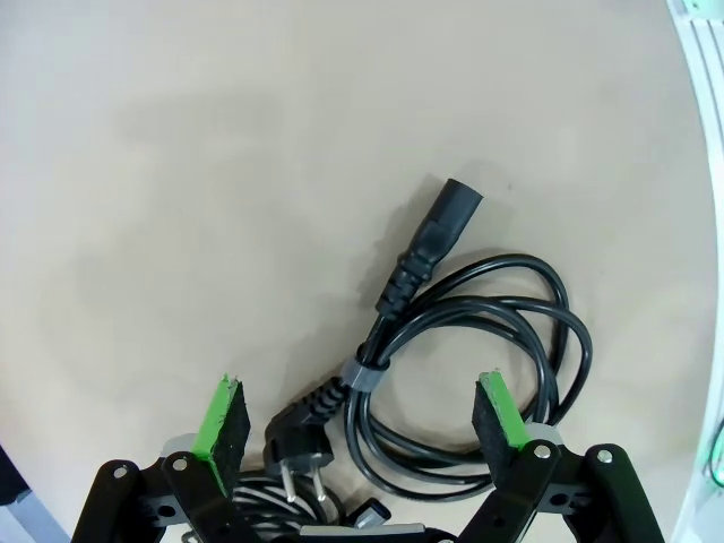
Depth comparison between the tied coil at (498, 339) and pixel (563, 509): which is farther?
[A] pixel (563, 509) [B] the tied coil at (498, 339)
-> [B] the tied coil at (498, 339)
Is the camera more than 5 inches away from pixel (281, 429)?
[A] Yes [B] No
-> [A] Yes
Please determine whether pixel (442, 306) is closer to the camera than pixel (358, 462).
[A] No [B] Yes
-> [B] Yes
So how far away from us is pixel (554, 362) in this picture?
[A] 3.6 inches [B] 7.6 inches
-> [B] 7.6 inches
Depth reading at pixel (274, 76)?
[A] 12.1 inches [B] 6.6 inches
-> [B] 6.6 inches
Is it more than 5 inches from the camera to pixel (252, 276)?
[A] Yes [B] No
-> [A] Yes
